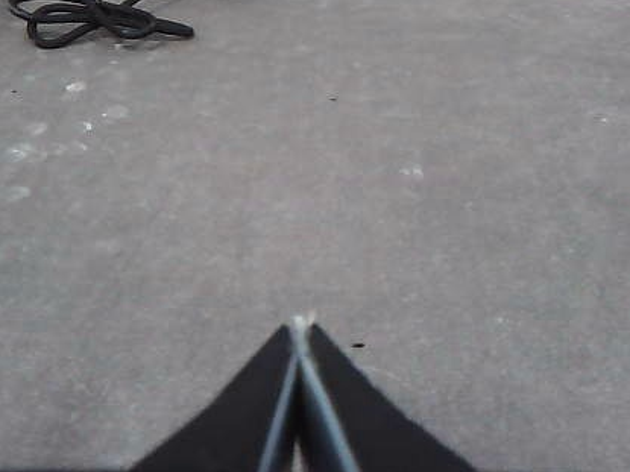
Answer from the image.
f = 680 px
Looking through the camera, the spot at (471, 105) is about 19.0 in away.
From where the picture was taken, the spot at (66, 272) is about 12.5 in away.
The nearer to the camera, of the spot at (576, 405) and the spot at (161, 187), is the spot at (576, 405).
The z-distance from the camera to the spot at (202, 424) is 3.5 in.
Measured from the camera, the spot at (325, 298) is 12.3 in away.
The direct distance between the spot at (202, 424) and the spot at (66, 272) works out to 9.8 in.
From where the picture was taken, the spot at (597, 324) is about 12.2 in away.
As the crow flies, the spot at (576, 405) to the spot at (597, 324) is 2.0 in.
